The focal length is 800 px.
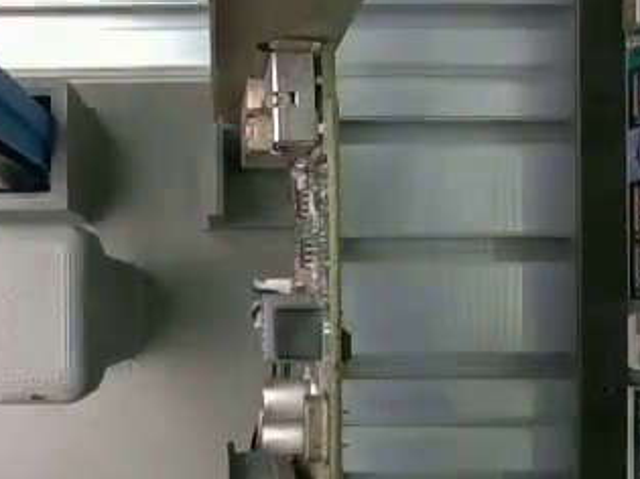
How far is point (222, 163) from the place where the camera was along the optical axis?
0.748 ft

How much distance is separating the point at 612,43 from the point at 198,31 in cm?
13.4

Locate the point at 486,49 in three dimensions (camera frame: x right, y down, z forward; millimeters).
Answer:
(55, -64, 283)

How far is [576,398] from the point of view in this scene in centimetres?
26.5

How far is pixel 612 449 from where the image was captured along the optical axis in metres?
0.260

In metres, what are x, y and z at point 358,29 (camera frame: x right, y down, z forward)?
(0.012, -0.071, 0.280)

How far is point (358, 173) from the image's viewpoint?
0.276 metres

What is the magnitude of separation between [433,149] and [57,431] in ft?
0.518

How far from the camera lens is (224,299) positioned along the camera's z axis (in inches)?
10.41

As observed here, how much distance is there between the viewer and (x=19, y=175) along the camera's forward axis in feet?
0.693

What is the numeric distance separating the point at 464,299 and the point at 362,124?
0.068m

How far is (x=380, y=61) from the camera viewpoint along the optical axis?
280 millimetres

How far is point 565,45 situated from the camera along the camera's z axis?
285 millimetres

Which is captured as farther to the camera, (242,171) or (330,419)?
(242,171)

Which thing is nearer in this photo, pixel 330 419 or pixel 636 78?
pixel 330 419

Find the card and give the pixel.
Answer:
(320,277)

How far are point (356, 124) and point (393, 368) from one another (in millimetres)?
83
